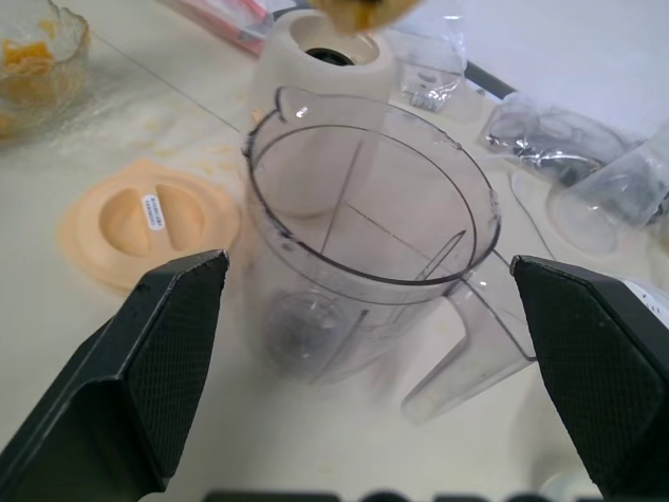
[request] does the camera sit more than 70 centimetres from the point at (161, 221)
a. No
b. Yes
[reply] a
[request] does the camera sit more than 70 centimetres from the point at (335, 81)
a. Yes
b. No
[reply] b
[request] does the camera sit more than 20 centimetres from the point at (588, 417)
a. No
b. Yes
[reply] a
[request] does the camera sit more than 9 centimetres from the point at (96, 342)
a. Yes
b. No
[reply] b
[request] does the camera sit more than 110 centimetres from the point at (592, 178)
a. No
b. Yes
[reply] a
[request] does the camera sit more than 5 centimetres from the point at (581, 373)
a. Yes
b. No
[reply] a
